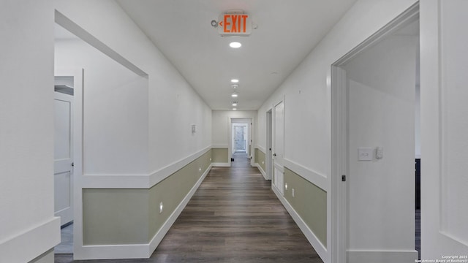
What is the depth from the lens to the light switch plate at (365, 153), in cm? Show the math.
Edge pixels: (357, 153), (373, 153)
True size across the view ~ 16.6 cm
Apparent size = 373 - 357 = 16 px
Focal length ~ 210 px
Distance from the camera = focal length * true size / apparent size = 210 * 16.6 / 16 = 217.9 cm
